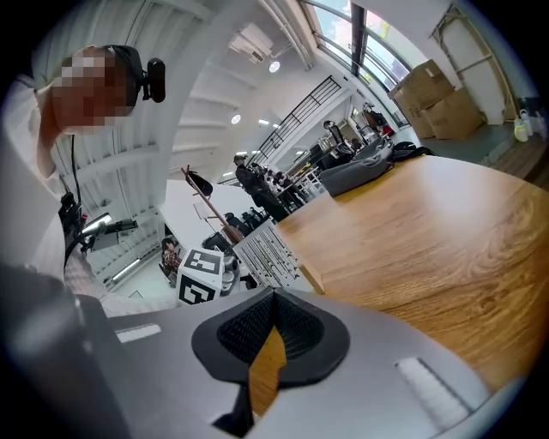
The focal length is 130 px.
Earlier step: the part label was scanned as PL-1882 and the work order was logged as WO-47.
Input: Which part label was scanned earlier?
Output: PL-1882
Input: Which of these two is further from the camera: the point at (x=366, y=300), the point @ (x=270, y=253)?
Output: the point @ (x=270, y=253)
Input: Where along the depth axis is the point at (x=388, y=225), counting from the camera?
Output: 0.19 metres
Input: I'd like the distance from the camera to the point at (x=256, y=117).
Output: 5.33 metres
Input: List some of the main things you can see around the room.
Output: Wooden table, cardboard boxes, marker cube, person with headgear, railing, windows, ceiling lights
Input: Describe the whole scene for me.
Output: A gripper is held at a wooden tabletop in a large, bright room with a white beamed ceiling and a railing higher up. A person wearing a head-mounted device is on the left, near a white cube with black square markers. Cardboard boxes, a grey bag-like item and other people or figures in dark clothing can be seen further back.
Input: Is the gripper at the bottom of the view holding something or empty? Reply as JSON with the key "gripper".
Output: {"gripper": "empty"}
